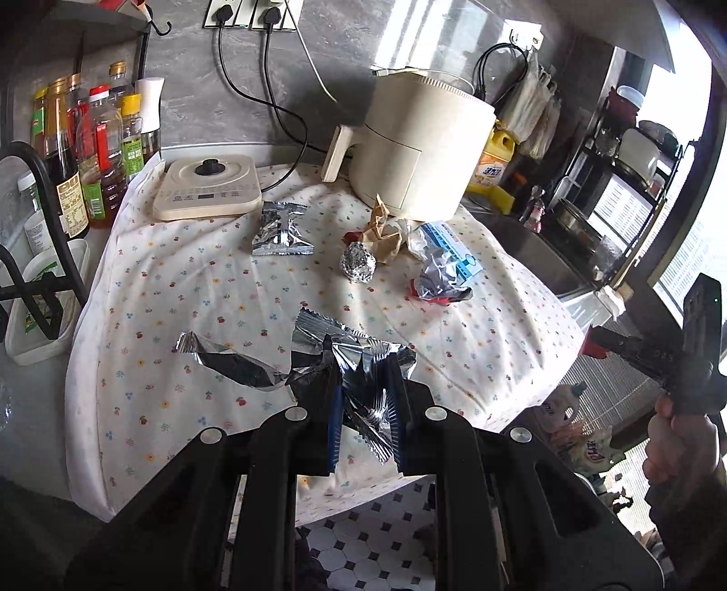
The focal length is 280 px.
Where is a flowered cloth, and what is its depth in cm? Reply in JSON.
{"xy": [182, 282], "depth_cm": 26.3}
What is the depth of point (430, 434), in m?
0.070
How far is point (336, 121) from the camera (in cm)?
53.5
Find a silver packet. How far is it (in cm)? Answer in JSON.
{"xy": [282, 230], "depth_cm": 32.7}
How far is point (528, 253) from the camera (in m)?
0.738
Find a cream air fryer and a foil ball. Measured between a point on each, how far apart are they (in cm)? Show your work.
Cream air fryer: pixel (418, 168), depth ≈ 41.7 cm
Foil ball: pixel (359, 268), depth ≈ 31.8 cm
Offset in the image plane ≈ 19.7 cm
Depth offset = 41.7 - 31.8 = 9.9 cm
Distance = √(offset in the image plane² + depth offset²) = √(19.7² + 9.9²) = 22.0 cm
